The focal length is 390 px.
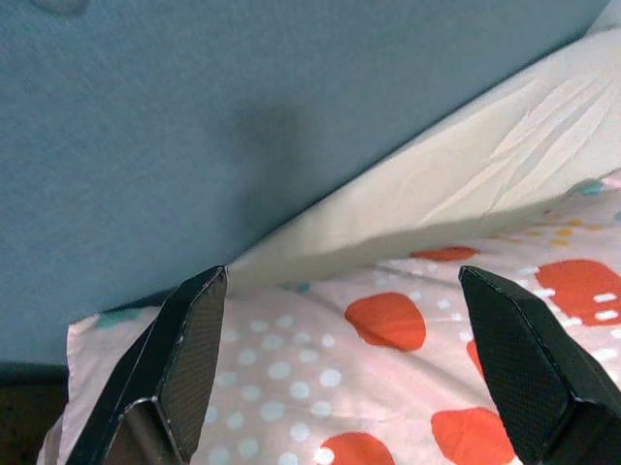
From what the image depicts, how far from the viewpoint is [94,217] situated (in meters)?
0.262

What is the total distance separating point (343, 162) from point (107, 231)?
230 mm

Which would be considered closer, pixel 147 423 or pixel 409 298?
pixel 147 423

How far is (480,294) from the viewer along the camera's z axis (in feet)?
0.334

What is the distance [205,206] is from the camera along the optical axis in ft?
1.061

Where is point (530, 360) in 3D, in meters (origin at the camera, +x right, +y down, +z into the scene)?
(0.044, 0.027, 0.078)

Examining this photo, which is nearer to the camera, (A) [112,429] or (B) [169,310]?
(A) [112,429]

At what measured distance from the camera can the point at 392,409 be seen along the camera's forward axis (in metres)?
0.253

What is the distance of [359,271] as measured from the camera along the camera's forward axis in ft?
1.263

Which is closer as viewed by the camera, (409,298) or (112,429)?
(112,429)

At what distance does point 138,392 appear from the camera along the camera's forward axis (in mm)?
67

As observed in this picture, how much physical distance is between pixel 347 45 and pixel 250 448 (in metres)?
0.277

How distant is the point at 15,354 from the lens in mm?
343

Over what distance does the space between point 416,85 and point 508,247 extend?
7.04 inches

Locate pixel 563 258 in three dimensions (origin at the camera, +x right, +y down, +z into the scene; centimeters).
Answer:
(21.7, 2.6, 33.6)

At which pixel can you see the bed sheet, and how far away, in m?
(465, 194), 0.458 m

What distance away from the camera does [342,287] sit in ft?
1.147

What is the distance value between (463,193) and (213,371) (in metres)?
0.424
